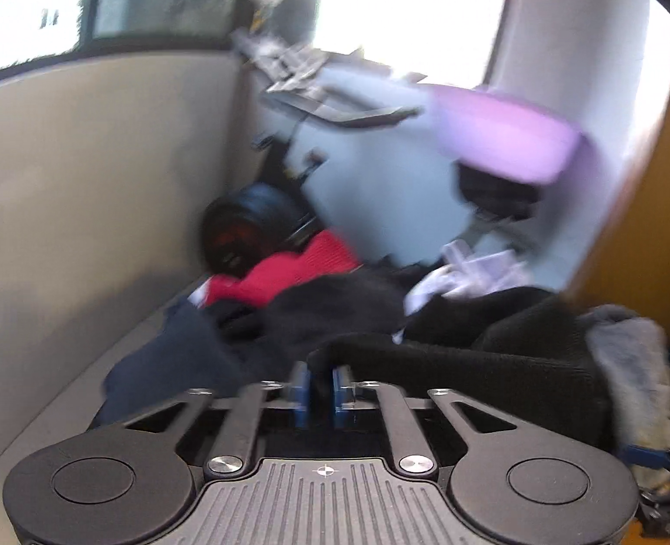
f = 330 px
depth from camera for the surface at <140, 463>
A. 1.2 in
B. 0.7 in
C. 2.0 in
C
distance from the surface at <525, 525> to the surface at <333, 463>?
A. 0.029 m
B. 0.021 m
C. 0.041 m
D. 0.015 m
C
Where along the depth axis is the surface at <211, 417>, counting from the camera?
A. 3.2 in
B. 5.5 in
A
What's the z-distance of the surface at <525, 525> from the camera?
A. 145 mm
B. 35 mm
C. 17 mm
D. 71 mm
B
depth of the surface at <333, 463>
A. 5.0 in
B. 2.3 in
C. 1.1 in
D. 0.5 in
B
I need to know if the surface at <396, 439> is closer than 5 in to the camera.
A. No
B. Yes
B
